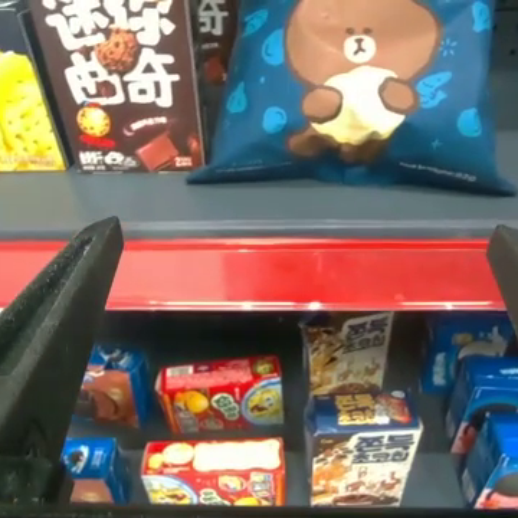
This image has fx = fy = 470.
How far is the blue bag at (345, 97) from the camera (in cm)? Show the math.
Real span ≈ 15.4 cm
Edges: (225, 97), (487, 97)
Span in the image = 487 - 225 = 262 px
Depth = focal length * real span / span in the image = 470 * 15.4 / 262 = 27.6 cm
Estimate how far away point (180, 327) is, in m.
0.692
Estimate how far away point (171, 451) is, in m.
0.527
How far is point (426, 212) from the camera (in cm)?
28.6
